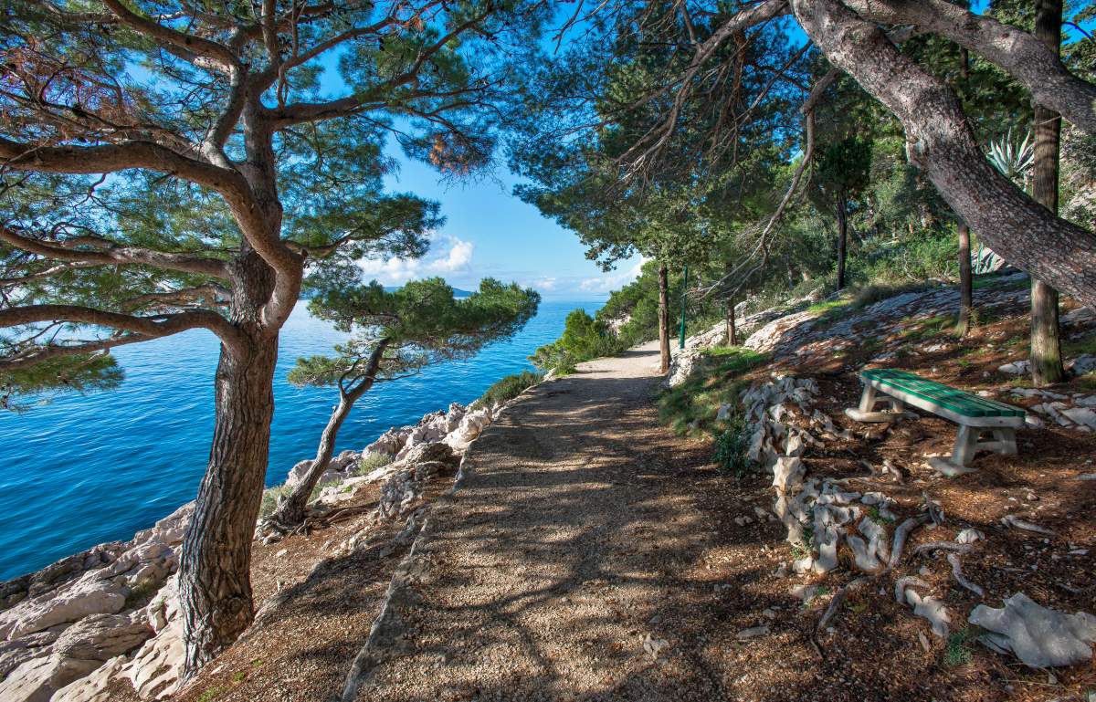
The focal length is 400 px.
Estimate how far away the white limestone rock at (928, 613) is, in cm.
191.4
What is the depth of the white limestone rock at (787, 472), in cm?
335.9
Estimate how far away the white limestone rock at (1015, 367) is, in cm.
390.2
